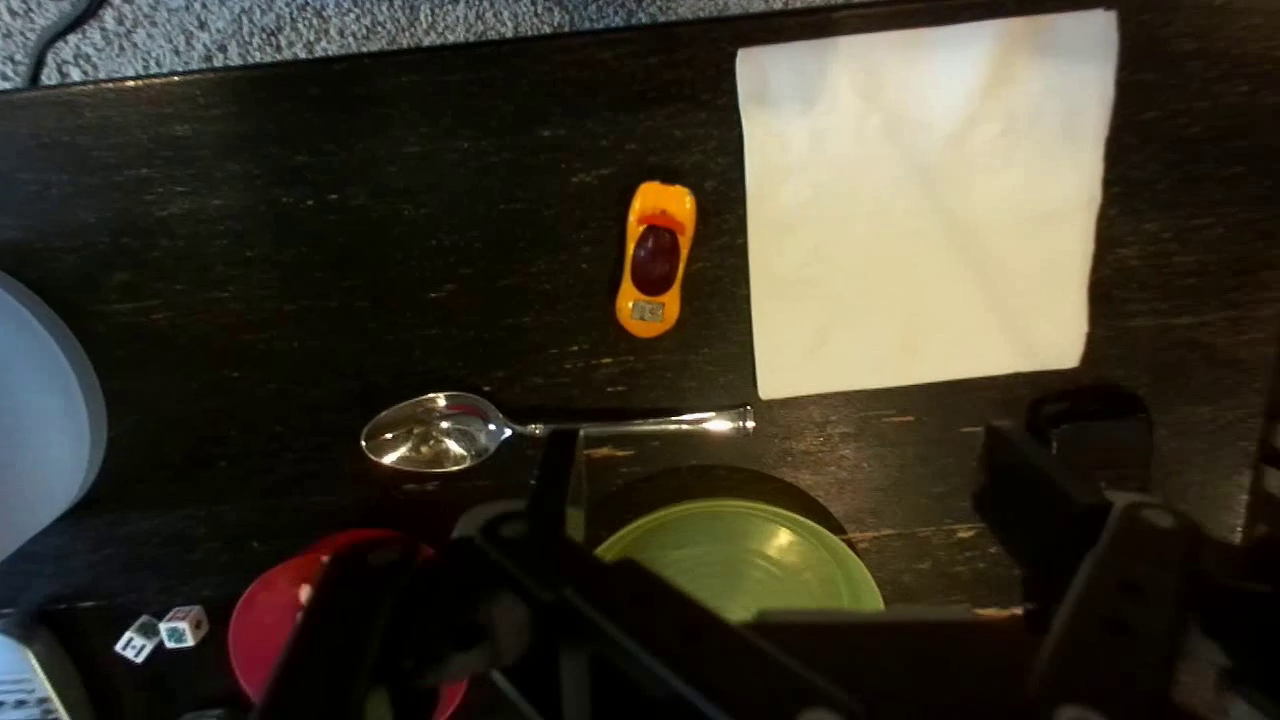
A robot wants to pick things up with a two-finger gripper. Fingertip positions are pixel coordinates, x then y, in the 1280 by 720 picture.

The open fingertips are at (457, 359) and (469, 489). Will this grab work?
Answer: Yes

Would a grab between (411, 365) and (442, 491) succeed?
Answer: Yes

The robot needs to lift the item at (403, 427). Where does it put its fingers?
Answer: [[419, 372], [451, 482]]

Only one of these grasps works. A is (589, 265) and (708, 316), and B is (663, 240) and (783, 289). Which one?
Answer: A

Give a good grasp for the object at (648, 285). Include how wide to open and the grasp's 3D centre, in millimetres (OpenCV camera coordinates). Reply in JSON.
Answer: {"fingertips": [[602, 252], [706, 267]], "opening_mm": 50, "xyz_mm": [4, -49, 346]}

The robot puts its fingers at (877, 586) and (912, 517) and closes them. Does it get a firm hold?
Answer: No

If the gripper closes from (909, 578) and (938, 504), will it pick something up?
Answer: No

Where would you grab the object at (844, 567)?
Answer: [[750, 544], [832, 484]]

